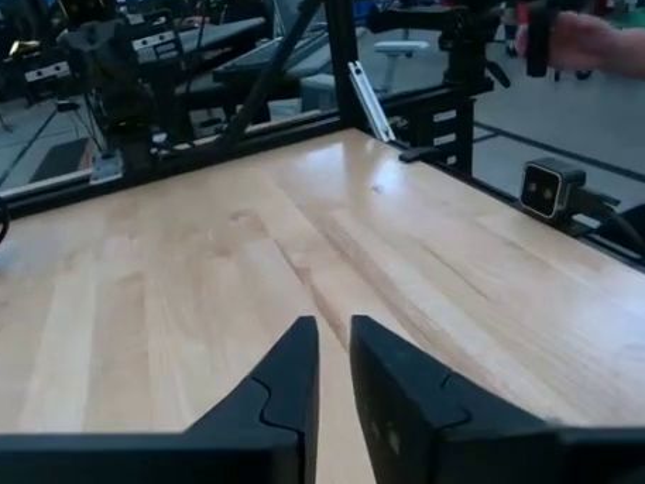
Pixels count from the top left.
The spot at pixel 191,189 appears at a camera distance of 64.5 centimeters.
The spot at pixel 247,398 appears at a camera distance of 6.6 centimeters.
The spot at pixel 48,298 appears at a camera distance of 44.6 centimeters.
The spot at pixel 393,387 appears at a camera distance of 7.4 centimeters.
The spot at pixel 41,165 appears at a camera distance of 308.4 centimeters.
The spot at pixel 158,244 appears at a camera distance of 51.5 centimeters.
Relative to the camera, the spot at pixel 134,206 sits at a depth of 62.4 centimeters.
